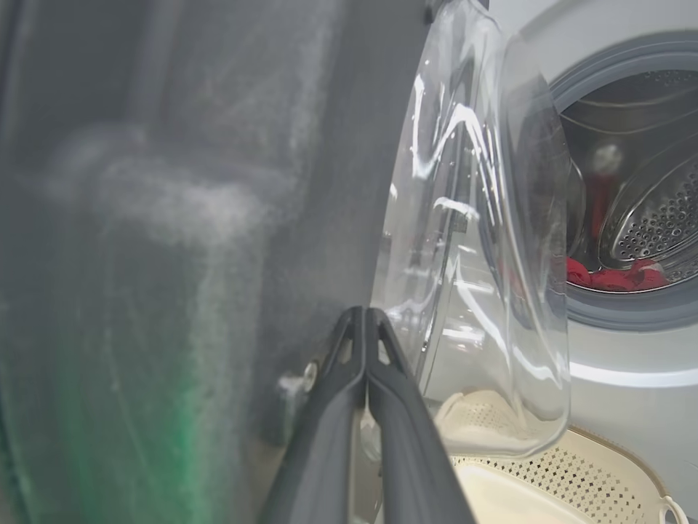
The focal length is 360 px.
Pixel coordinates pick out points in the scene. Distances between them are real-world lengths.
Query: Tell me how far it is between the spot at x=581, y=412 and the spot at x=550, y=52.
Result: 45.5 cm
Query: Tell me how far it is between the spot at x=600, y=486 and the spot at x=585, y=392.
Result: 12.7 cm
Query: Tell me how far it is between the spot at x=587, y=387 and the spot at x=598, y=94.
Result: 36.3 cm
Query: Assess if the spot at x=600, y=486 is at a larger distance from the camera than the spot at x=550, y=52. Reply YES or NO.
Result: YES
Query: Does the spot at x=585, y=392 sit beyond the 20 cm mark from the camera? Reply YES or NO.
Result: YES
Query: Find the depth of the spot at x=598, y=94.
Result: 38.4 cm
